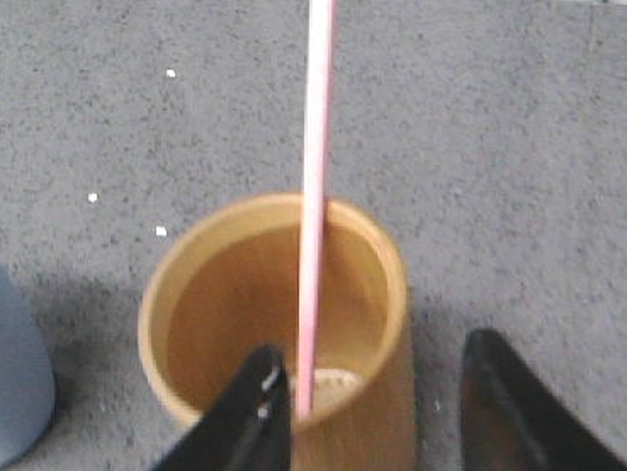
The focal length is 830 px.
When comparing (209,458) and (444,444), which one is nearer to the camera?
(209,458)

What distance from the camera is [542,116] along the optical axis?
1.482 ft

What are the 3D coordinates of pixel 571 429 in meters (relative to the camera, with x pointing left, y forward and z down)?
(-0.026, 0.086, 0.020)

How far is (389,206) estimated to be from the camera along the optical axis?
1.408ft

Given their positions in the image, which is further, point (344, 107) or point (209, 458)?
point (344, 107)

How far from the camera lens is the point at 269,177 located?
449mm

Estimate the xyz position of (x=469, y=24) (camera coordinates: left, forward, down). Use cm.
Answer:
(-9.6, 50.0, -12.9)

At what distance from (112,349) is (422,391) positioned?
144mm

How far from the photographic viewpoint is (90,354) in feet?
1.31

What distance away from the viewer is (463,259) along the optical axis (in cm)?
40.6

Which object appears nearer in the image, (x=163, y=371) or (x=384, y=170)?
(x=163, y=371)

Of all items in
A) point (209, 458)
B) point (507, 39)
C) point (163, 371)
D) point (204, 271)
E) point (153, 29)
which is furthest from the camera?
point (153, 29)

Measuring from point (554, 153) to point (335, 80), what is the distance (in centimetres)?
13.4

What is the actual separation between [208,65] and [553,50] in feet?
0.68

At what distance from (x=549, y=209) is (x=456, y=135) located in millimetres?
69

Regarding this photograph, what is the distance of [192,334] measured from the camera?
280 mm

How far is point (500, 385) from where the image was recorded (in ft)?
0.31

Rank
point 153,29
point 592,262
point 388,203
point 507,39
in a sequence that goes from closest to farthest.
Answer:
point 592,262, point 388,203, point 507,39, point 153,29

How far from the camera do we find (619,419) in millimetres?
352

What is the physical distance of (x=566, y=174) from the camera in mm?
428

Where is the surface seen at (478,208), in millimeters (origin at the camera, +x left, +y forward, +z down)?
(-84, 422, -14)

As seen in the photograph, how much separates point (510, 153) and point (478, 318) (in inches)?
4.01

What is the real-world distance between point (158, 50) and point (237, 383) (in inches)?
17.49
